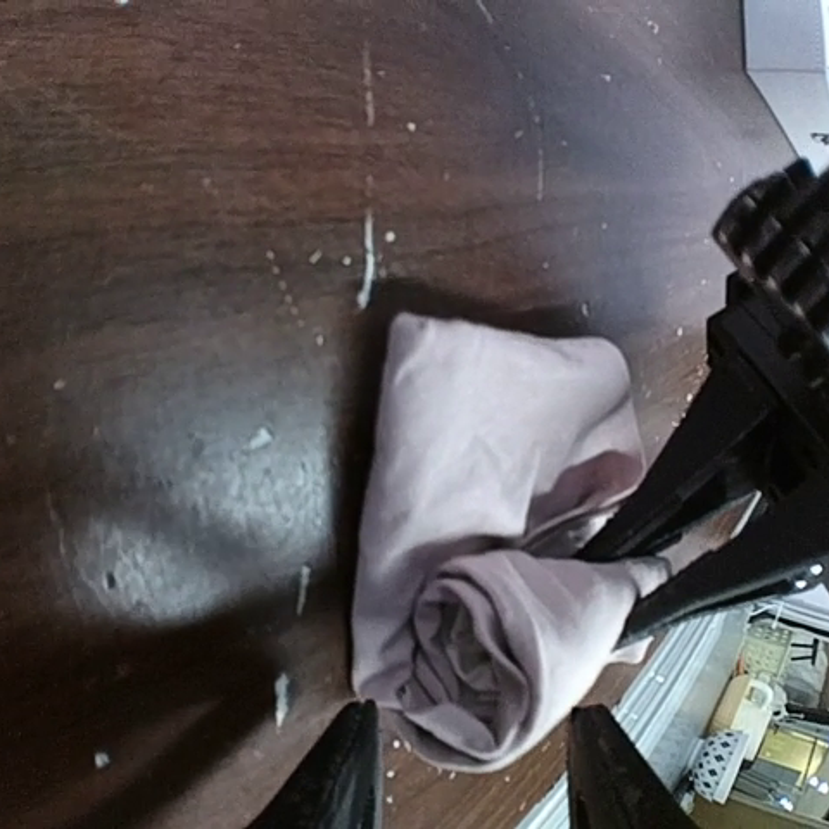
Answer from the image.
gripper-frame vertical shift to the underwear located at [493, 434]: 0.037 m up
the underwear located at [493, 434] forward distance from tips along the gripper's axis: 0.043 m
